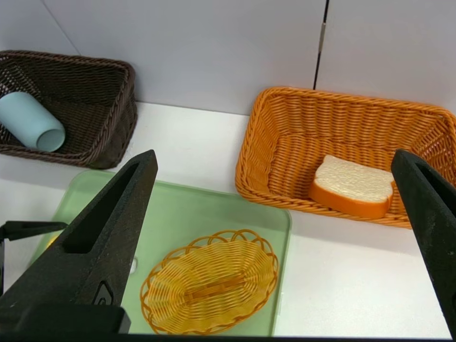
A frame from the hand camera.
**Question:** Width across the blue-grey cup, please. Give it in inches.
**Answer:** 2.7

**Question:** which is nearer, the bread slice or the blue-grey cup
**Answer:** bread slice

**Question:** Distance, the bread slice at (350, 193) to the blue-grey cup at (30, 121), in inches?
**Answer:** 20.5

